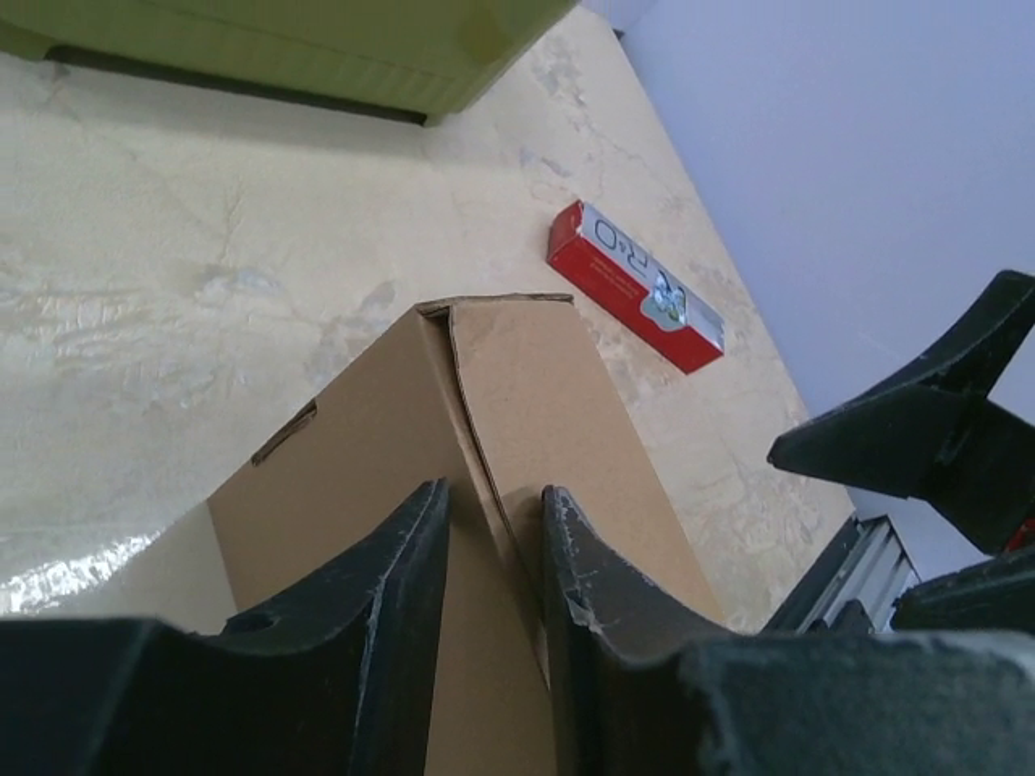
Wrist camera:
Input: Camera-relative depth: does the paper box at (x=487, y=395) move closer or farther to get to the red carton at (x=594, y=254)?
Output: Farther
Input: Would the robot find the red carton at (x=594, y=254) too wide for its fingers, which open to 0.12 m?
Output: No
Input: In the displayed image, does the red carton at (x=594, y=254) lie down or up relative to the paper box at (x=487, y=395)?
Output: Up
